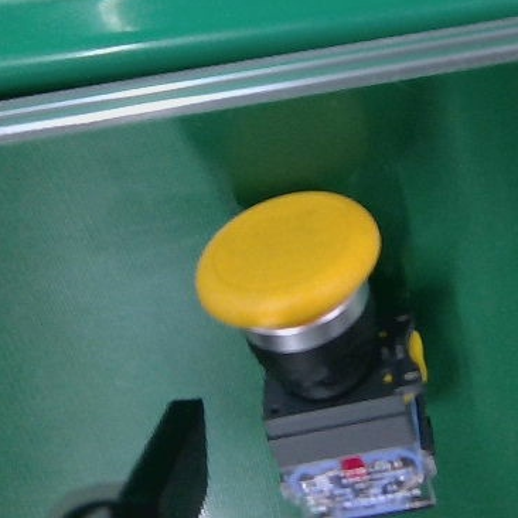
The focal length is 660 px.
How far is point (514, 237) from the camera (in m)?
0.154
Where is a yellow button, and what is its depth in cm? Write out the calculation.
Location: (297, 252)
Endpoints: (203, 303), (372, 218)
Span in pixels = √((372 − 203)² + (303 − 218)²) = 189 px
True span ≈ 4.1 cm
Depth = focal length × true span / span in pixels = 660 × 4.1 / 189 = 14.3 cm
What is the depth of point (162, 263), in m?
0.160
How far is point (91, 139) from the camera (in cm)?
14.6
